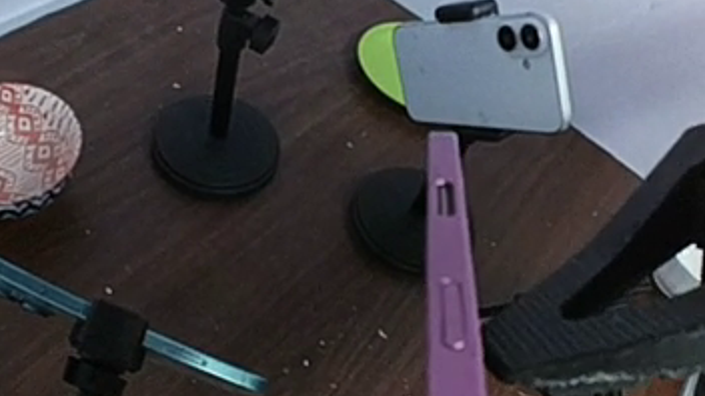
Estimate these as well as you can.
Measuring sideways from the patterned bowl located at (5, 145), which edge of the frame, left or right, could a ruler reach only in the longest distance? right
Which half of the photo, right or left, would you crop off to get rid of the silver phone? right
